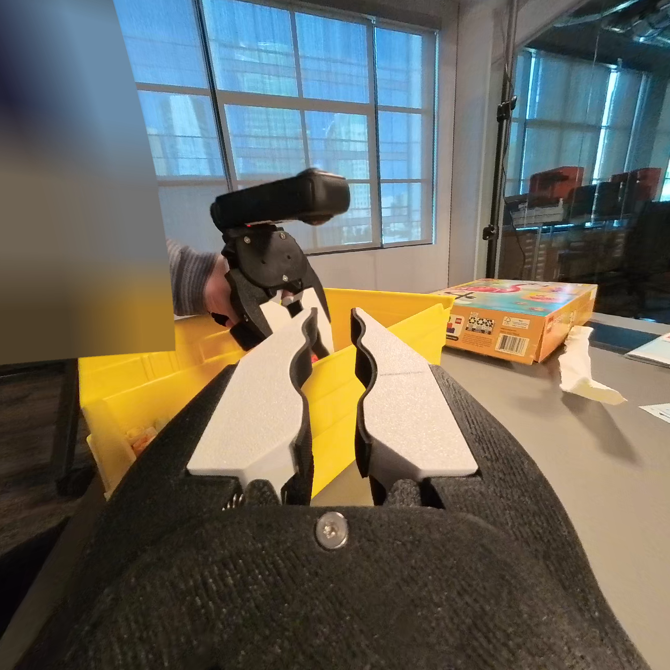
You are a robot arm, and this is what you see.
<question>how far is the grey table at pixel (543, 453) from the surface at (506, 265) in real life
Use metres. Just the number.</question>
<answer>3.82</answer>
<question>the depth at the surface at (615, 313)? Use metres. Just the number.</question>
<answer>2.68</answer>
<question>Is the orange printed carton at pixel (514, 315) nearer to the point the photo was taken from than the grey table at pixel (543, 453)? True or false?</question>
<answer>false</answer>
